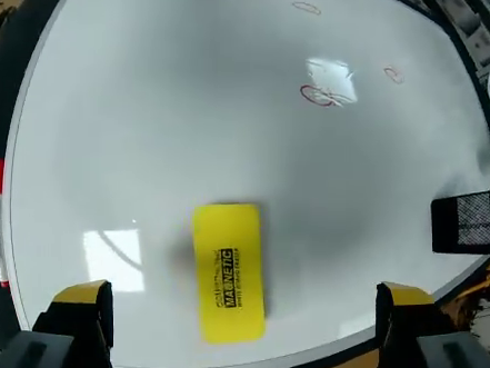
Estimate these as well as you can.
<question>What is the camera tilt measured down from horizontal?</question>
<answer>About 77°.</answer>
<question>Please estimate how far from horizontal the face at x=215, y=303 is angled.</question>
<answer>About 2°.</answer>
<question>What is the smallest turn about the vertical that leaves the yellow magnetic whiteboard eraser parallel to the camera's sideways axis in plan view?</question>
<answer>About 87°.</answer>
